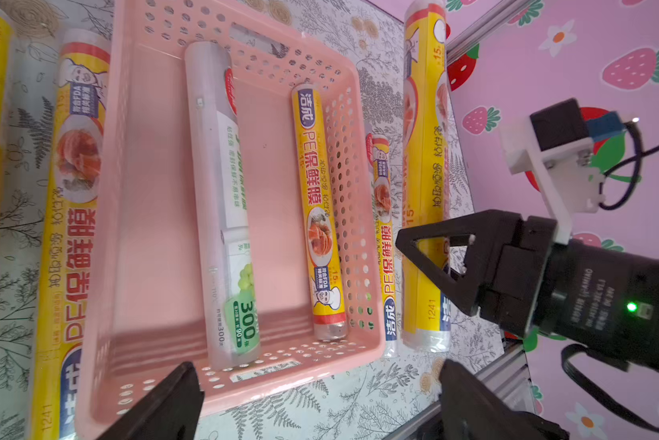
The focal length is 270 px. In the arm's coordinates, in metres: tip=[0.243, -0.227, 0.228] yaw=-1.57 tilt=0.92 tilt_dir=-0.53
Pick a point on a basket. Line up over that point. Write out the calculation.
Basket: pixel (145, 323)
Spot straight below the gripper: (211, 330)
Gap right in the image ≈ -0.050 m
Gap up in the image ≈ 0.005 m
Image right, in the arm's axes = (cos(yaw), sin(yaw)) = (cos(-1.57), sin(-1.57)) = (0.001, -1.000)
Image up, in the arm's axes = (-sin(yaw), cos(yaw)) = (1.000, 0.001)
Move = gap right * image right + gap up * image up = -0.050 * (0.001, -1.000) + 0.005 * (1.000, 0.001) = (0.005, 0.050) m
Goal = tip + move = (0.243, -0.227) + (0.005, 0.050) = (0.248, -0.177) m
Distance to move = sqrt(0.005^2 + 0.050^2) = 0.050 m
Lined up before the move (within 0.02 m)? 0.050 >= 0.02, so no
